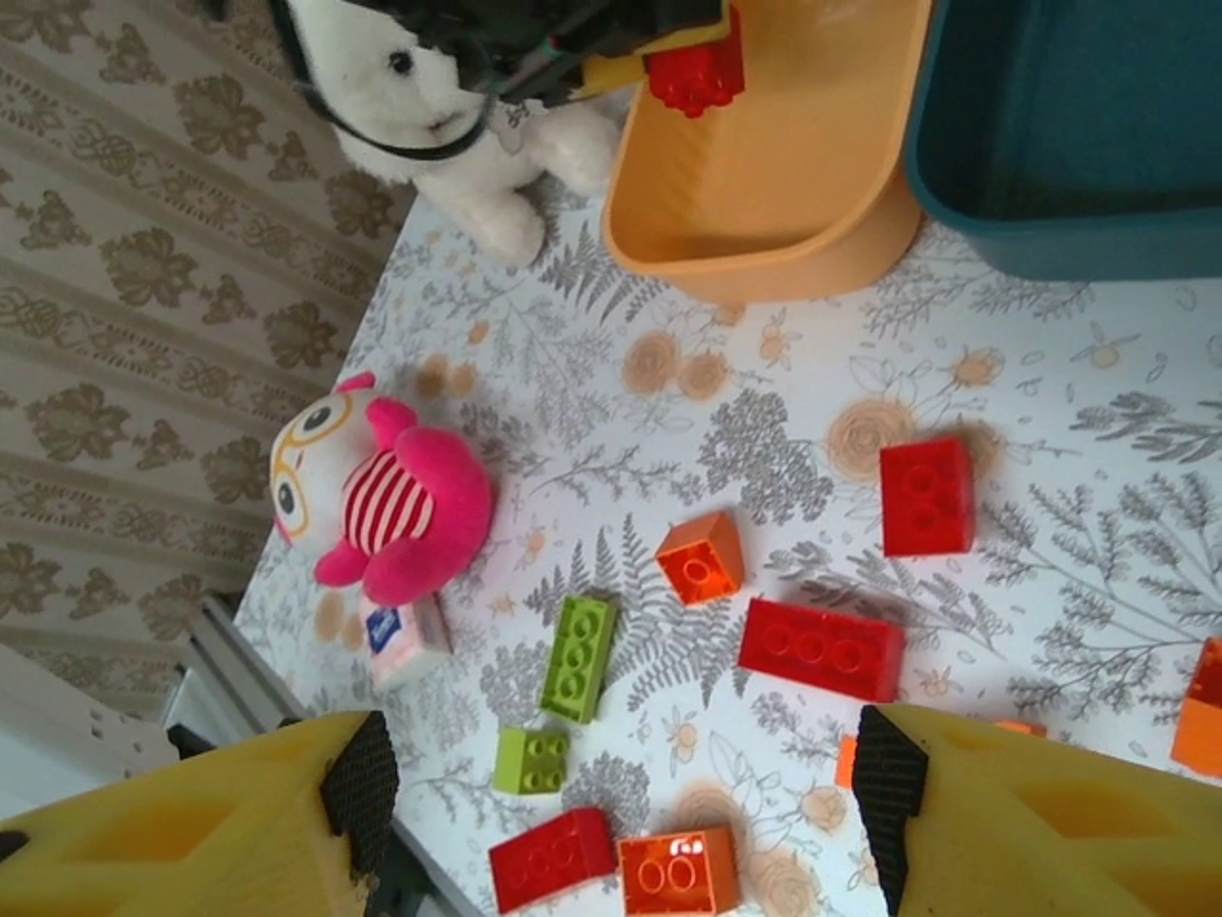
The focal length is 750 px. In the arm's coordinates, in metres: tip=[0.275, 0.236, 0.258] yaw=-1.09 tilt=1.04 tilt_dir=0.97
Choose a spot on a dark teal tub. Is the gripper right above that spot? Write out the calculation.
Dark teal tub: at (1062, 144)
Going straight down, the gripper lands at: (1037, 769)
Error right in the image ≈ 0.070 m
Error up in the image ≈ 0.252 m
Image right, in the arm's axes = (cos(yaw), sin(yaw)) = (cos(-1.09), sin(-1.09)) = (0.462, -0.887)
Image up, in the arm's axes = (-sin(yaw), cos(yaw)) = (0.887, 0.462)
Move = error right × image right + error up × image up = 0.070 × (0.462, -0.887) + 0.252 × (0.887, 0.462) = (0.256, 0.054) m
Goal = tip + move = (0.275, 0.236) + (0.256, 0.054) = (0.531, 0.290) m
Length of the move = √(0.256² + 0.054²) = 0.262 m
Lined up (within 0.02 m)? 0.262 ≥ 0.02, so no
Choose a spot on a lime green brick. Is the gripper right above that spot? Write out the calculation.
Lime green brick: at (527, 753)
Going straight down, the gripper lands at: (1037, 769)
Error right in the image ≈ -0.228 m
Error up in the image ≈ 0.014 m
Image right, in the arm's axes = (cos(yaw), sin(yaw)) = (cos(-1.09), sin(-1.09)) = (0.462, -0.887)
Image up, in the arm's axes = (-sin(yaw), cos(yaw)) = (0.887, 0.462)
Move = error right × image right + error up × image up = -0.228 × (0.462, -0.887) + 0.014 × (0.887, 0.462) = (-0.093, 0.209) m
Goal = tip + move = (0.275, 0.236) + (-0.093, 0.209) = (0.182, 0.445) m
Length of the move = √((-0.093)² + 0.209²) = 0.229 m
Lined up (within 0.02 m)? 0.229 ≥ 0.02, so no
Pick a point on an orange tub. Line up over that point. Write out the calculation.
Orange tub: at (774, 195)
Going straight down, the gripper lands at: (1037, 769)
Error right in the image ≈ -0.066 m
Error up in the image ≈ 0.300 m
Image right, in the arm's axes = (cos(yaw), sin(yaw)) = (cos(-1.09), sin(-1.09)) = (0.462, -0.887)
Image up, in the arm's axes = (-sin(yaw), cos(yaw)) = (0.887, 0.462)
Move = error right × image right + error up × image up = -0.066 × (0.462, -0.887) + 0.300 × (0.887, 0.462) = (0.236, 0.197) m
Goal = tip + move = (0.275, 0.236) + (0.236, 0.197) = (0.511, 0.433) m
Length of the move = √(0.236² + 0.197²) = 0.307 m
Lined up before moving (within 0.02 m)? 0.307 ≥ 0.02, so no
